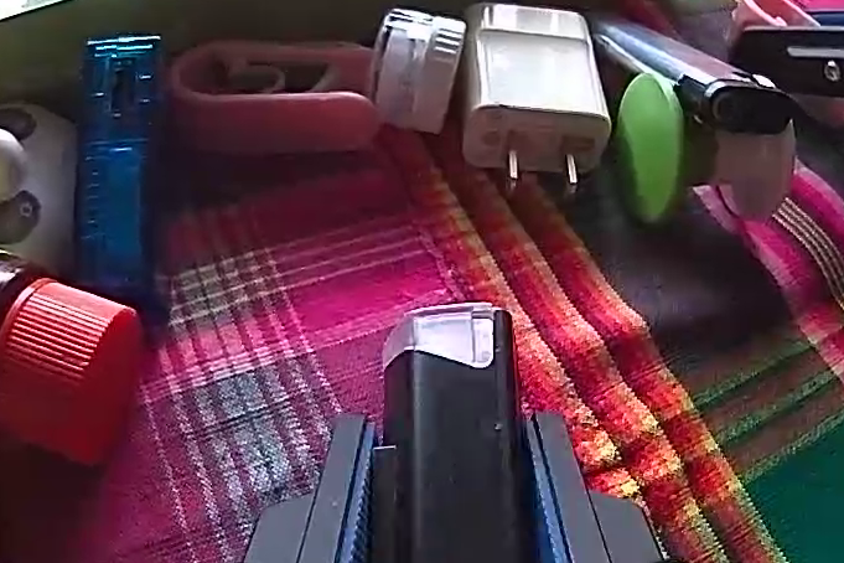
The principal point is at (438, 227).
**In the camera's frame, with x forward, y left, z up, what is the (x, y, z) position of the white plug adapter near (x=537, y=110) in centimeters?**
(16.5, -2.1, 2.9)

